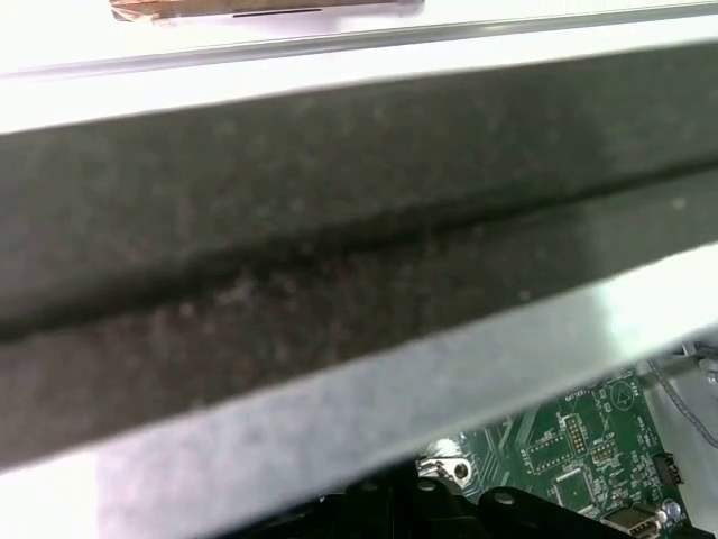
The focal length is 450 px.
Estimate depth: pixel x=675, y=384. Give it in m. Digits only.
0.221
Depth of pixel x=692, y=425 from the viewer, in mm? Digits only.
217
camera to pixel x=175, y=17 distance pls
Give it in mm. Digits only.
203
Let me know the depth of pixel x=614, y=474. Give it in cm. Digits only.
18.8
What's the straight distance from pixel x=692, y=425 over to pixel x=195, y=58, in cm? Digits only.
29.7
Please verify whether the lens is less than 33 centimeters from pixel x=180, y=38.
yes
